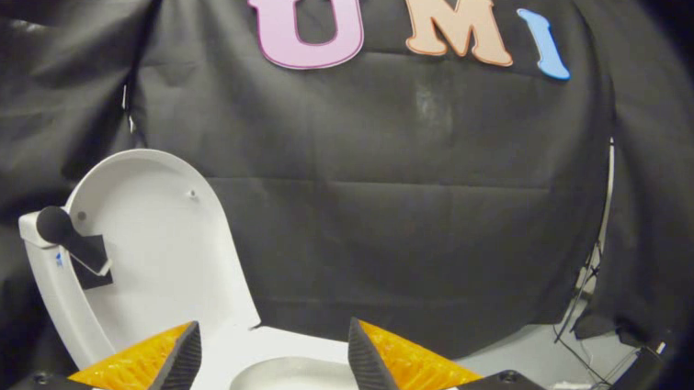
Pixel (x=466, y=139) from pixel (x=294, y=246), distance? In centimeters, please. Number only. 53.5
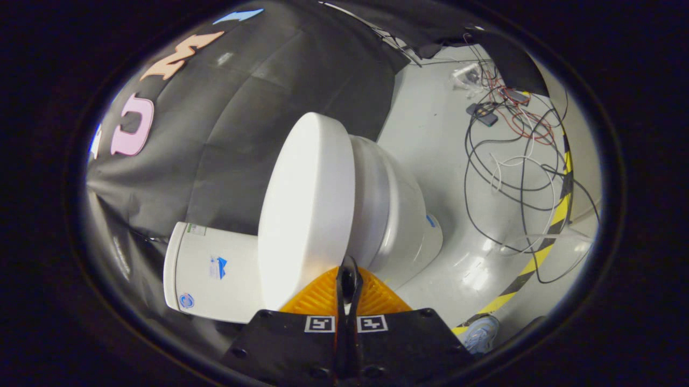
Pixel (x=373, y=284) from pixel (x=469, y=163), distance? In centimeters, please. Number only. 50.4
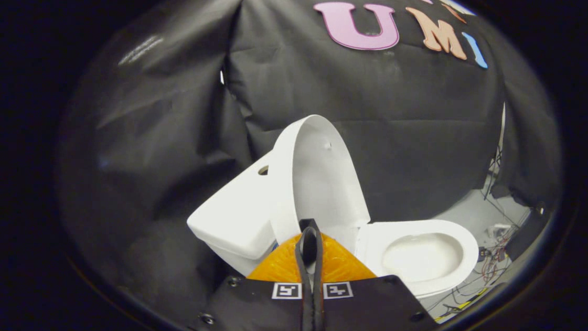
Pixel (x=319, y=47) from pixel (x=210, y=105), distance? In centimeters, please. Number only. 41.5
